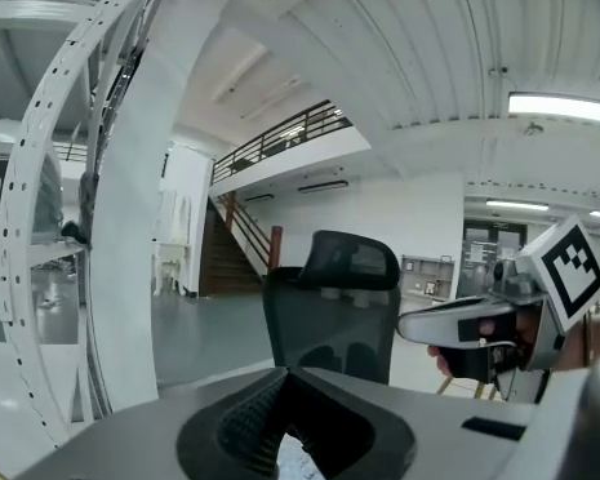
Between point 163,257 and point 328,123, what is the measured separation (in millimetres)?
3550

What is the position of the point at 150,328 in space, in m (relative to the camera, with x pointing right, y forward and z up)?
(-0.570, 0.569, -0.322)

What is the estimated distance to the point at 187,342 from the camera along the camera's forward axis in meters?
1.223

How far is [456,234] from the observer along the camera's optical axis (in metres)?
2.771

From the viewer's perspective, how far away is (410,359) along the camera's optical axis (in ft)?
6.363

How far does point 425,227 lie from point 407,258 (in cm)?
61.3

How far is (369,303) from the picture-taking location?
0.629 meters

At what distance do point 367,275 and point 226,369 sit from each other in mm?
1036

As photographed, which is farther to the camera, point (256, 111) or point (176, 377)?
point (256, 111)

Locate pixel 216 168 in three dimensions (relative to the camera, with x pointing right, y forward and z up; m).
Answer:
(-2.885, 6.428, 2.593)

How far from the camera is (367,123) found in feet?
7.041

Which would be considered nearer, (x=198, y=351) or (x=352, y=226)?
(x=198, y=351)

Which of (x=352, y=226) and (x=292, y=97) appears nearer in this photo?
(x=352, y=226)

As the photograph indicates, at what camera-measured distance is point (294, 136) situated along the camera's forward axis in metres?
4.169

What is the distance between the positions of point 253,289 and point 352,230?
2293mm

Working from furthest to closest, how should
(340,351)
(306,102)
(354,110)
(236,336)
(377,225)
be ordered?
(306,102) > (377,225) > (354,110) > (236,336) > (340,351)

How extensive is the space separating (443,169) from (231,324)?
3.998 meters

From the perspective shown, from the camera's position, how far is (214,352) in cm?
117.3

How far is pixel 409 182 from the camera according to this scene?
11.045 feet

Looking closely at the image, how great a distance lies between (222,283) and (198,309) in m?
1.090

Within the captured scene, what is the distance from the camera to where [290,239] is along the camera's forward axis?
501.1cm

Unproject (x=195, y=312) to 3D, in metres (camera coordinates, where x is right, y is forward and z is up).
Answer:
(-1.164, 1.887, -0.793)

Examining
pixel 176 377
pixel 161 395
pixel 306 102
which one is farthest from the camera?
pixel 306 102
